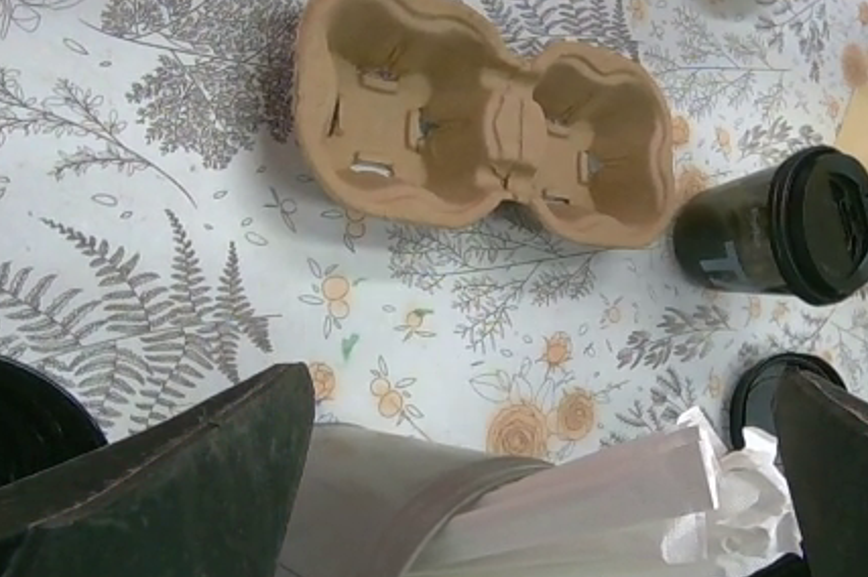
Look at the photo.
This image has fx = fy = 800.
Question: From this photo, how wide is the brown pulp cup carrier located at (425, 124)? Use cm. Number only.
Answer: 8.9

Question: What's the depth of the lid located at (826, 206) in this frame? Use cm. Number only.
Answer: 43.3

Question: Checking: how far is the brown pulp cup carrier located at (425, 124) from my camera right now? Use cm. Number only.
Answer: 39.6

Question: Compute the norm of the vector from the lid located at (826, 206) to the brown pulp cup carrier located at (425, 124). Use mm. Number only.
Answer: 218

